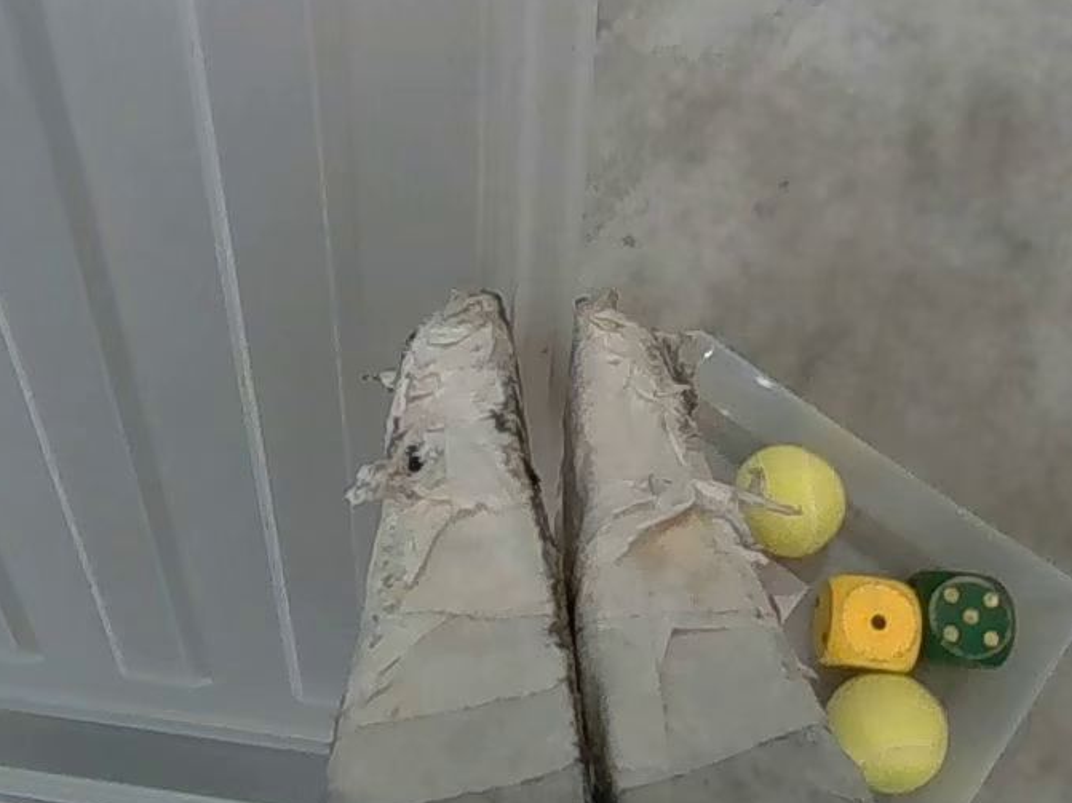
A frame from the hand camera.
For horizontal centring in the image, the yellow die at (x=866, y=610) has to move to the left.
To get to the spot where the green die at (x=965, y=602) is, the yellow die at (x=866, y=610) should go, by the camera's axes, 54 millimeters right, 5 millimeters up and 3 millimeters back.
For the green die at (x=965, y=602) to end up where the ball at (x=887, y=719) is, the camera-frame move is 52 millimeters left, 59 millimeters down and 20 millimeters back.
